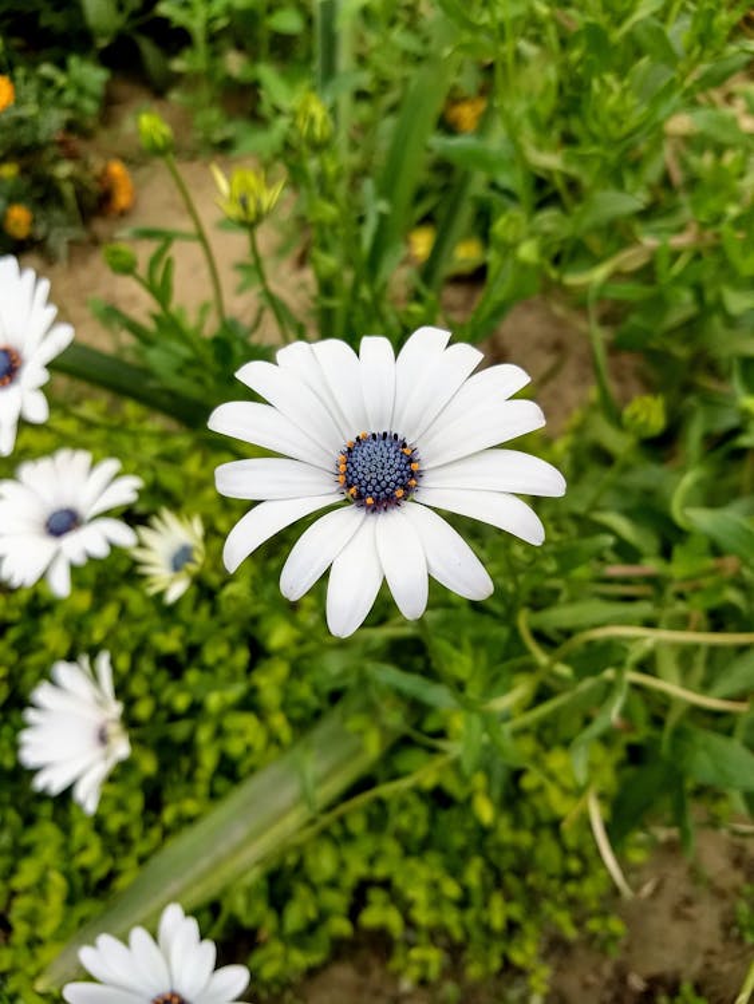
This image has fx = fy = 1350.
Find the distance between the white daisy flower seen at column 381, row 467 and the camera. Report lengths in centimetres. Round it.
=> I'd say 27 cm.
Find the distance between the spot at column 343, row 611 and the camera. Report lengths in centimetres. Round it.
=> I'd say 25 cm.
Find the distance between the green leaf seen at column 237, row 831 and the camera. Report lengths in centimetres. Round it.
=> I'd say 35 cm.
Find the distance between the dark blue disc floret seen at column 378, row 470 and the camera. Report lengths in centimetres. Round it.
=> I'd say 27 cm.
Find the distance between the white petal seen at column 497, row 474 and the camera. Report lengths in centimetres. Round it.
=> I'd say 25 cm.
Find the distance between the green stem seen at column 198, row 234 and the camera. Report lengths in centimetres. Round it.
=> I'd say 34 cm.
